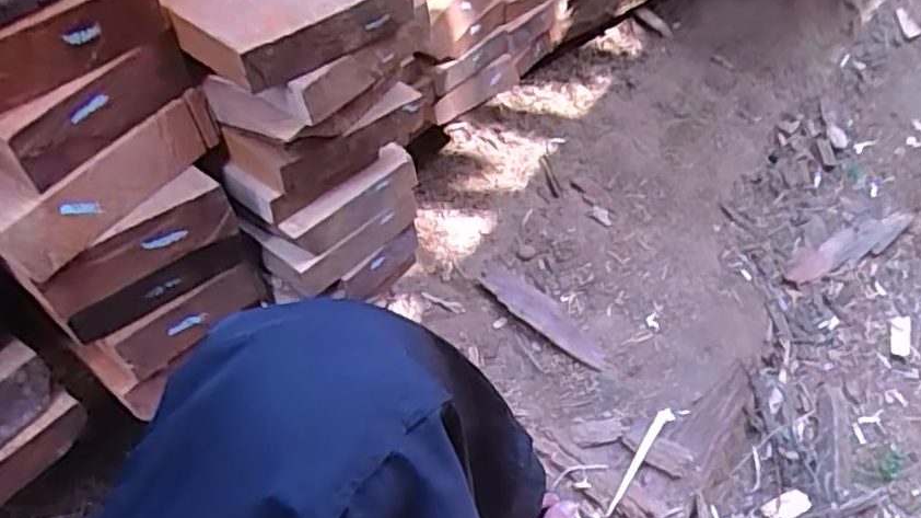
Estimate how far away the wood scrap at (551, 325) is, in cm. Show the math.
Edges: (484, 271), (608, 365)
Physical size ≈ 20.1 cm
Size in pixels = √((608 - 484)² + (365 - 271)²) = 156 px
Focal length ≈ 740 px
Distance from the camera = focal length · physical size / size in pixels = 740 · 20.1 / 156 = 95.3 cm
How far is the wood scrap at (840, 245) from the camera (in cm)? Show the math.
Edges: (783, 275), (912, 220)
Physical size ≈ 22.2 cm
Size in pixels = √((912 - 783)² + (275 - 220)²) = 140 px
Distance from the camera = focal length · physical size / size in pixels = 740 · 22.2 / 140 = 117.3 cm
